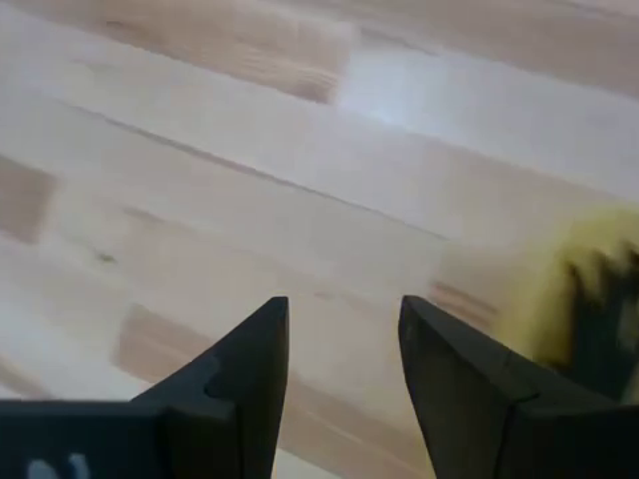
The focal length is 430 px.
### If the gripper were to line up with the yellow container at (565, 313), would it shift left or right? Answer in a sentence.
Relative to my fingers, the yellow container at (565, 313) is on my right.

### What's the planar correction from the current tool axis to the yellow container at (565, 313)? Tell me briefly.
It's 4.5 inches to the right and 1.8 inches down.

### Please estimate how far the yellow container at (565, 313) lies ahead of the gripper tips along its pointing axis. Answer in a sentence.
Depth-wise, along the approach, the yellow container at (565, 313) lies in front of the fingers by 3.2 inches.

